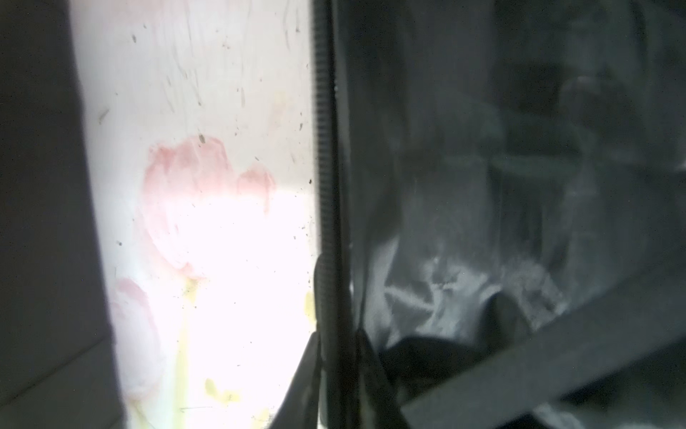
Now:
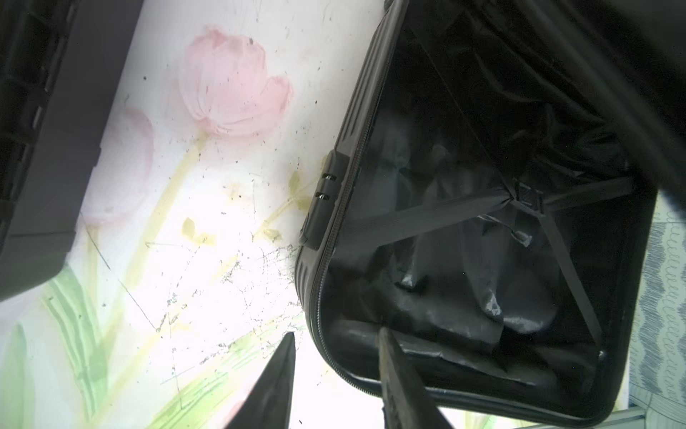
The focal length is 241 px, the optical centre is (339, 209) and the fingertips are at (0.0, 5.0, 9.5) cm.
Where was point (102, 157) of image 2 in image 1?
[117, 334]
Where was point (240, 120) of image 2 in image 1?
[223, 250]
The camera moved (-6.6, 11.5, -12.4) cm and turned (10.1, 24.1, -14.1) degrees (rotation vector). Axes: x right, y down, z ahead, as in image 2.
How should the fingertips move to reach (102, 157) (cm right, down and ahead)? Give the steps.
Same point in image 1: (117, 334)
Lens distortion: small
Without the rotation = (117, 334) rotated by (-10.1, -24.1, 14.1) degrees = (-406, 411)
Shift in x = -406 - 102 = -508 px
Pixels from centre = -406 - 339 = -745 px
Depth = (focal length * move right - pixels from centre * move ahead) / shift = (241 * (-6.6) - (-745) * (-12.4)) / (-508) = (-1590.6 - 9238) / (-508) = -10828.6 / (-508) = 21.3 cm
Right of the camera ~ -21.0 cm
Down from the camera ~ -4.3 cm
From the fingertips = (right, down, depth) - fingertips = (-21.0, -4.3, 21.3) - (0.0, 5.0, 9.5) = (-21.0, -9.3, 11.8) cm
If I closed now, would that point be between the fingertips? no
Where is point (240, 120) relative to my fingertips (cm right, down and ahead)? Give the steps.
Same point in image 1: (223, 250)
Lens distortion: small
Without the rotation = (223, 250) rotated by (-10.1, -24.1, 14.1) degrees = (25, 262)
Shift in x = 25 - 240 = -215 px
Pixels from centre = 25 - 339 = -314 px
Depth = (focal length * move right - pixels from centre * move ahead) / shift = (241 * (-6.6) - (-314) * (-12.4)) / (-215) = (-1590.6 - 3893.6) / (-215) = -5484.2 / (-215) = 25.5 cm
Right of the camera ~ -10.4 cm
Down from the camera ~ -8.8 cm
From the fingertips = (right, down, depth) - fingertips = (-10.4, -8.8, 25.5) - (0.0, 5.0, 9.5) = (-10.4, -13.8, 16.0) cm
If I closed now, would that point be between the fingertips? no
